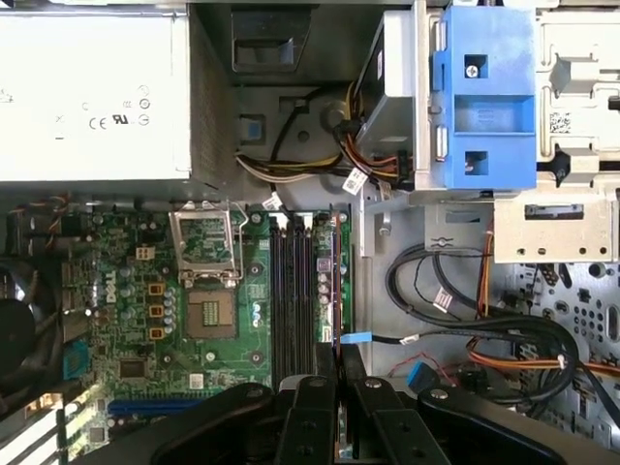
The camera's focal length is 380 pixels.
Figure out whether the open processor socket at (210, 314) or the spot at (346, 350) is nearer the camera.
The spot at (346, 350)
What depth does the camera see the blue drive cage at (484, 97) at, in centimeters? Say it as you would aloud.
Seventeen centimetres
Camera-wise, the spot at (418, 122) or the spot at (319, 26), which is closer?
The spot at (418, 122)
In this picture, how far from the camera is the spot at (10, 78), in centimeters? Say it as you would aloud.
Eighteen centimetres
